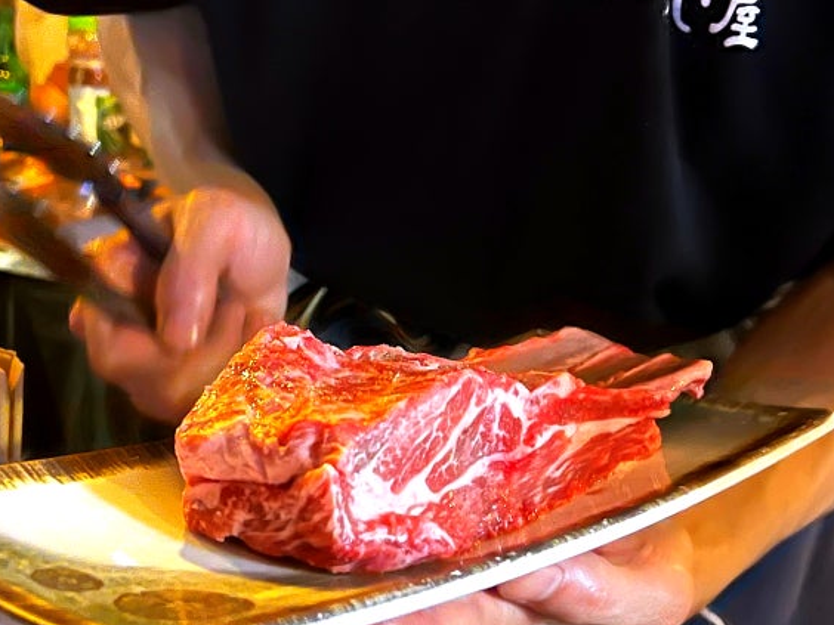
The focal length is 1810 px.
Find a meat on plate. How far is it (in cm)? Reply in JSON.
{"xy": [411, 442], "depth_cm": 68.7}
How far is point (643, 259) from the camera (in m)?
0.873
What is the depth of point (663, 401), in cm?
74.7
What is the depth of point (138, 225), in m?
0.751
